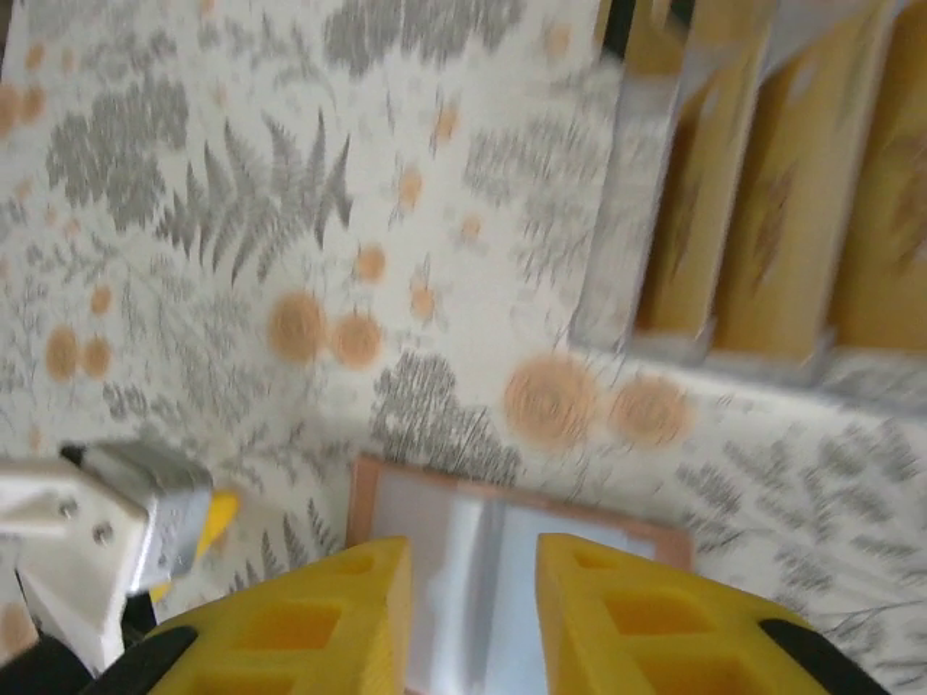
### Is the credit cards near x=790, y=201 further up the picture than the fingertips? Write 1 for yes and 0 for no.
1

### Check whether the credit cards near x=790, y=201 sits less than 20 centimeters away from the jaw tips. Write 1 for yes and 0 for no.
1

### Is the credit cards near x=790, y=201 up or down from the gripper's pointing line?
up

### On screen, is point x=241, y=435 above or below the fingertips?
above

